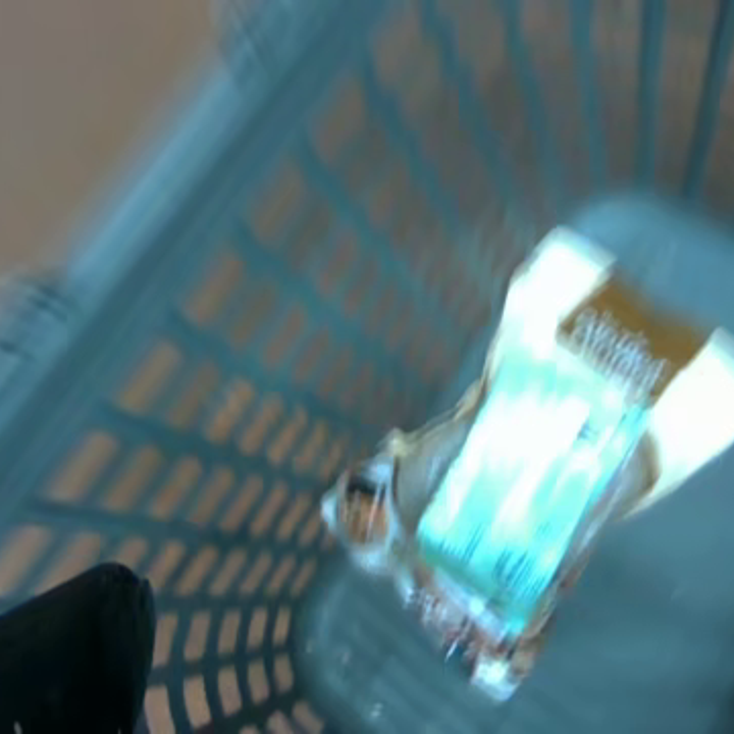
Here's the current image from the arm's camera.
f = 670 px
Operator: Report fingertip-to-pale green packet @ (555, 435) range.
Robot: Around 247 mm.
